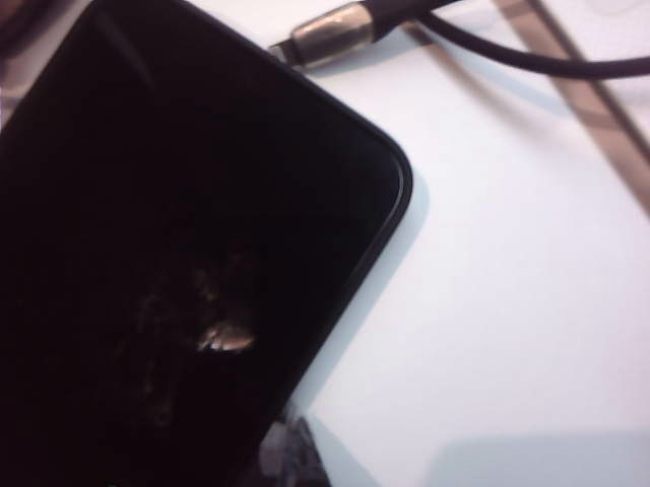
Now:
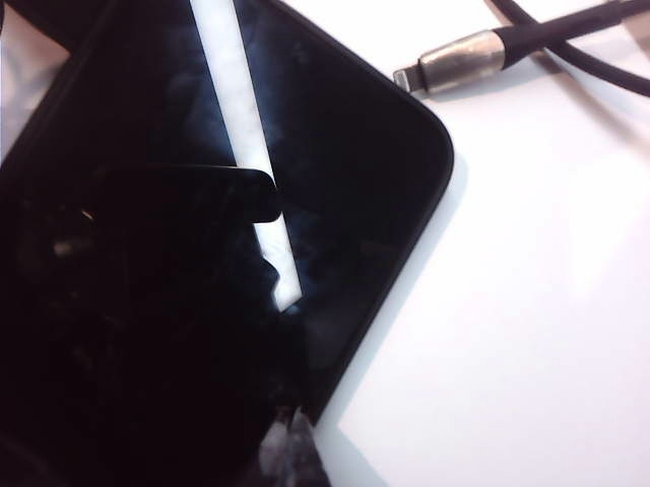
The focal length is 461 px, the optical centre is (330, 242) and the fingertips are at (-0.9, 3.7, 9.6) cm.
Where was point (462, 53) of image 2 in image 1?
[332, 26]
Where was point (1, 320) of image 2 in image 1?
out of view
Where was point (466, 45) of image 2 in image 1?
[336, 17]
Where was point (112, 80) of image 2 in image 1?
out of view
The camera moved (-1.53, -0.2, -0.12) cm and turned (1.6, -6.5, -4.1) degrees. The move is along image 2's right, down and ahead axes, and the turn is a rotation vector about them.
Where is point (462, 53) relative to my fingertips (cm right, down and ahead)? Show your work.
Same point in image 1: (332, 26)
Lens distortion: small
Corrected for the turn = (332, 26) rotated by (-1.6, 6.5, 4.1) degrees = (399, 42)
Parallax in x = 399 - 462 = -63 px
Pixels from centre = 399 - 330 = 69 px
Depth = (focal length * move right - pixels from centre * move ahead) / parallax = (461 * (-1.53) - 69 * (-0.12)) / (-63) = (-705.33 - (-8.28)) / (-63) = -697.05 / (-63) = 11.1 cm
Right of the camera = (x - centre x) * depth / focal length = (462 - 330) * 11.1 / 461 = 3.2 cm
Down from the camera = (y - centre y) * depth / focal length = (53 - 242) * 11.1 / 461 = -4.6 cm
From the fingertips = (right, down, depth) - fingertips = (3.2, -4.6, 11.1) - (-0.9, 3.7, 9.6) = (4.1, -8.3, 1.5) cm
If I closed now, would that point be between the fingertips? no
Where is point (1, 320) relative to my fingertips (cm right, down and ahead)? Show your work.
Same point in image 1: out of view, so can't triangulate
Estimated depth ~ 11.0 cm
Right of the camera = (x - centre x) * depth / focal length = (1 - 330) * 11.0 / 461 = -7.9 cm
Down from the camera = (y - centre y) * depth / focal length = (320 - 242) * 11.0 / 461 = 1.9 cm
From the fingertips = (right, down, depth) - fingertips = (-7.9, 1.9, 11.0) - (-0.9, 3.7, 9.6) = (-7.0, -1.8, 1.4) cm
If I closed now, would that point be between the fingertips? no
